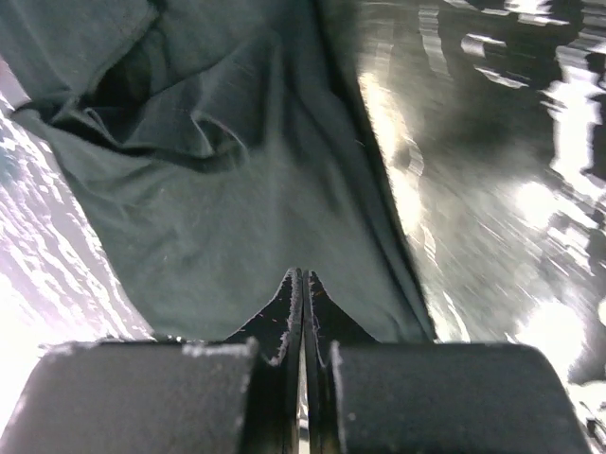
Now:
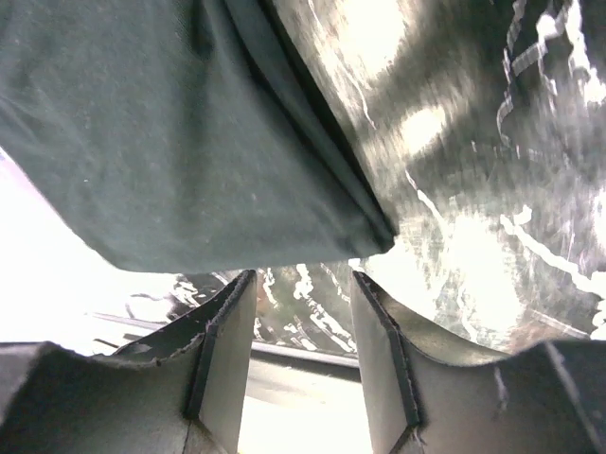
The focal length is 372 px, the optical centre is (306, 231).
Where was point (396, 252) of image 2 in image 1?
hidden
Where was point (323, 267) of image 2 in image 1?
hidden
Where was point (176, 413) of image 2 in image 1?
on the gripper
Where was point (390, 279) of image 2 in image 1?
hidden
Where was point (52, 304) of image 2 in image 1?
[7, 331]
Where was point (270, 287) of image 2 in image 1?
hidden
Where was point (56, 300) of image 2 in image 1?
[12, 327]
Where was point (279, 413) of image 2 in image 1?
out of view
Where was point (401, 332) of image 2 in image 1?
on the gripper
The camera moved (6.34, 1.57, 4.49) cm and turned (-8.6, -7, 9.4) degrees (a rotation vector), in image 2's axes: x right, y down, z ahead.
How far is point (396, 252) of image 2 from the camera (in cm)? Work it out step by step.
In image 1: hidden, so can't triangulate
Depth by eye ≈ 17.8 cm
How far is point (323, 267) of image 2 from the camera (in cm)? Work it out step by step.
In image 1: hidden, so can't triangulate
Depth by eye ≈ 21.6 cm
